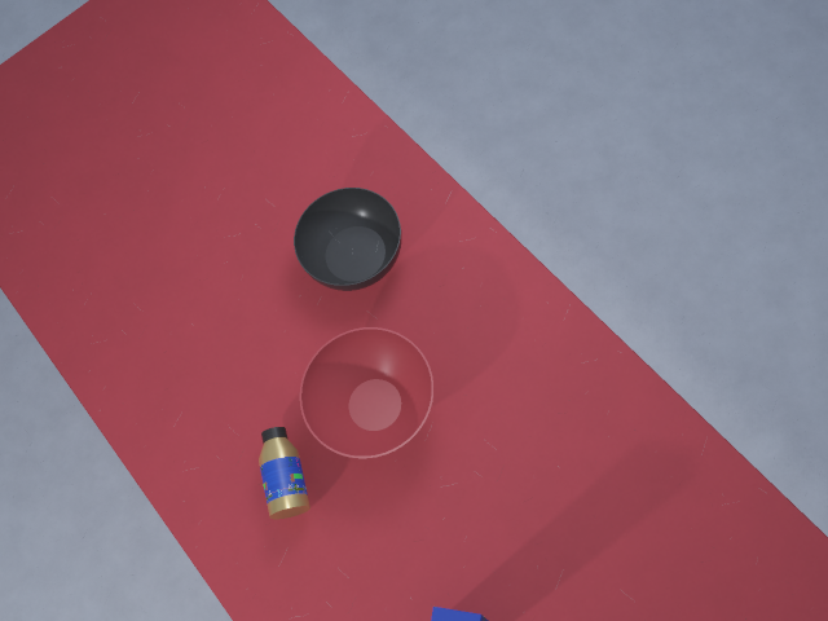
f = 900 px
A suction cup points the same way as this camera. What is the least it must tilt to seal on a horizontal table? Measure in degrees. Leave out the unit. 23
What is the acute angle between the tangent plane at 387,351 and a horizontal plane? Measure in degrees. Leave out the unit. 52
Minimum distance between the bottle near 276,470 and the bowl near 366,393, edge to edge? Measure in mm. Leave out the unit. 38
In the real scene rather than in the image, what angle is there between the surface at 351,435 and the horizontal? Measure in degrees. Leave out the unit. 46
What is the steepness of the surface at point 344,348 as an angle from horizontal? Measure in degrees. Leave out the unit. 58
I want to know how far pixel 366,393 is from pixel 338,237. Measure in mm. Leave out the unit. 221
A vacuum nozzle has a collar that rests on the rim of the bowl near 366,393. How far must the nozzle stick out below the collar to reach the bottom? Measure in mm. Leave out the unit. 59
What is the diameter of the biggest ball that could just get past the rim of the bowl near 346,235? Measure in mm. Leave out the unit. 135
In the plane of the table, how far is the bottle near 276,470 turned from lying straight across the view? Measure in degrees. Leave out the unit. 75
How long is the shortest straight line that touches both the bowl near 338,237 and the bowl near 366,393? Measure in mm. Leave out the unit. 60
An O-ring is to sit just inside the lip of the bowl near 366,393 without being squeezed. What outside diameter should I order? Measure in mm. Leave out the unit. 154
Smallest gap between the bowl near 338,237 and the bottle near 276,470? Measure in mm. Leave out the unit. 182
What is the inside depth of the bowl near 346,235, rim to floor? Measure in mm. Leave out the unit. 54
